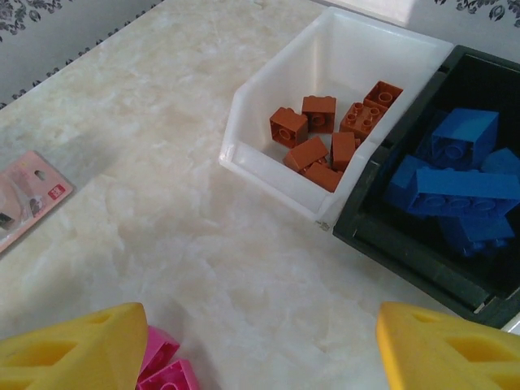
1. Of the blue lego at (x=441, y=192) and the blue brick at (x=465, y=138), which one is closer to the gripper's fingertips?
The blue lego.
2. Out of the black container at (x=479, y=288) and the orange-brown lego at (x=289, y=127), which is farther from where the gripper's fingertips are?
The orange-brown lego.
